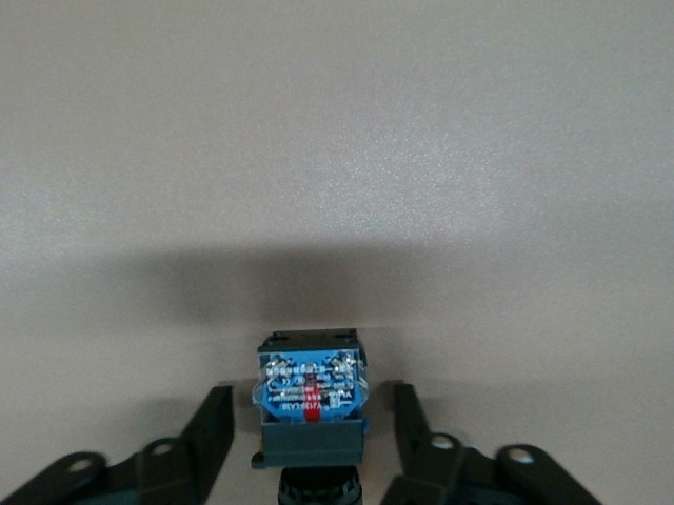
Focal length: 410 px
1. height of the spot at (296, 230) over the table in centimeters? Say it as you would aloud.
zero centimetres
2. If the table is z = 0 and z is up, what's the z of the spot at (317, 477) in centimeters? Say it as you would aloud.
two centimetres
